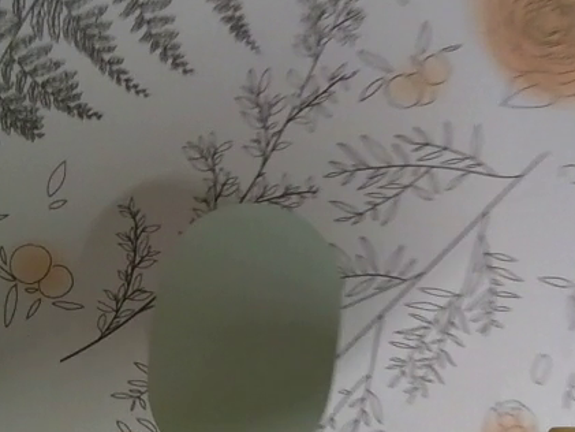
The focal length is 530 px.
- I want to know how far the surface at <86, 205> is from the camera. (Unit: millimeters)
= 140
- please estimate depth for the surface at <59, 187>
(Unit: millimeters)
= 140
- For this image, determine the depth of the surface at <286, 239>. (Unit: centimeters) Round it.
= 12
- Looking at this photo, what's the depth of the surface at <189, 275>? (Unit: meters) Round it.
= 0.11
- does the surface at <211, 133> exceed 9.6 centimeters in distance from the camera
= Yes.
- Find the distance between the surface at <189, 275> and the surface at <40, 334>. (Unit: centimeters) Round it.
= 5
